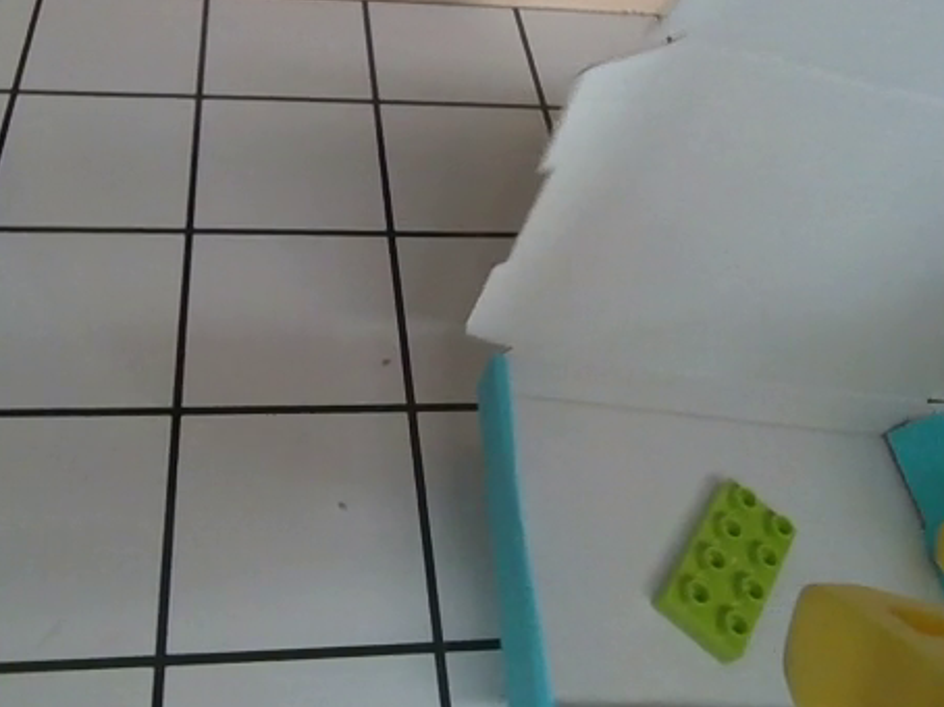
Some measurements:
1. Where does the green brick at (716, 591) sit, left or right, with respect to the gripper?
right
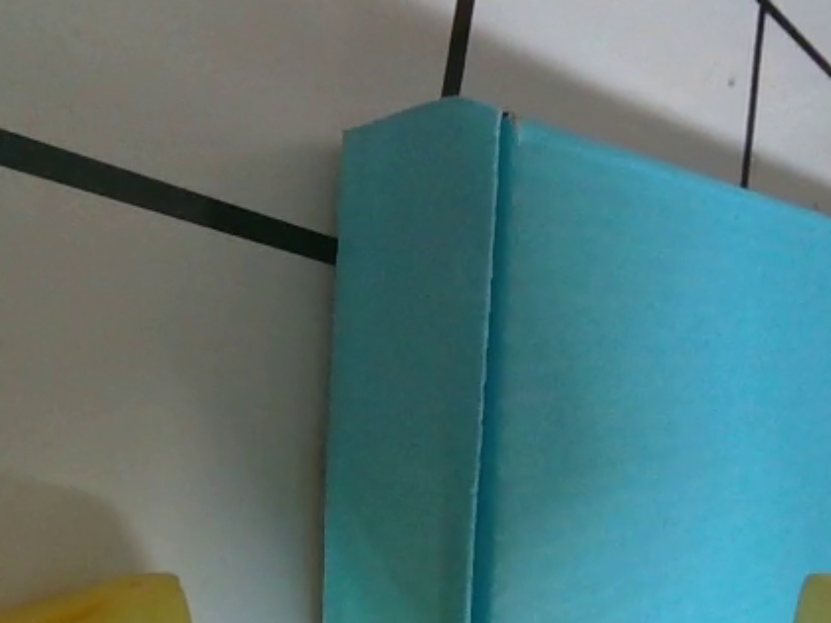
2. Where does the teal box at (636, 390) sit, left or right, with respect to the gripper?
right
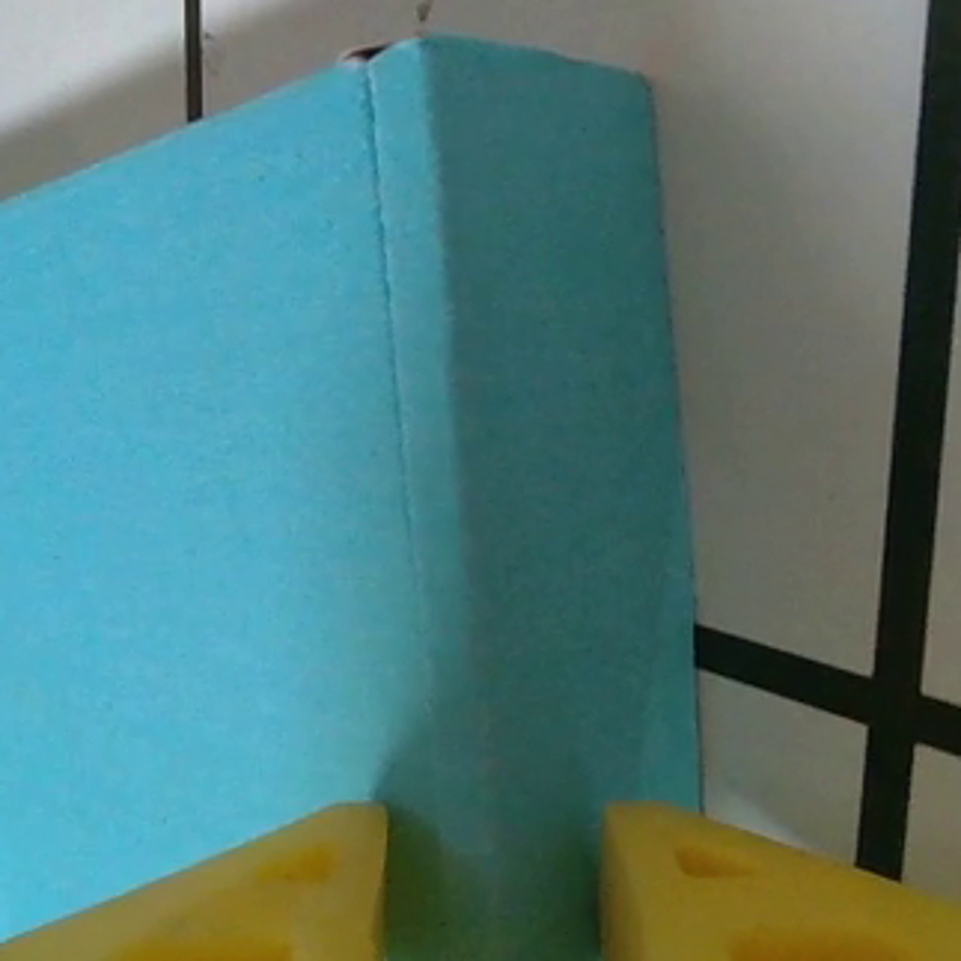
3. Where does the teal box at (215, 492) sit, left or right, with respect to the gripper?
left
